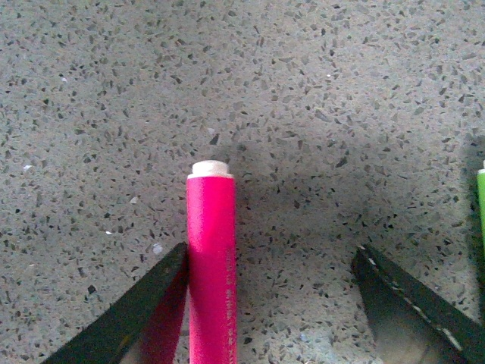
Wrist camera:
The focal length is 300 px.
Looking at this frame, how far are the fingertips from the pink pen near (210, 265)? The Euclidean distance from the gripper fingertips to the pink pen near (210, 265) is 0.020 meters.
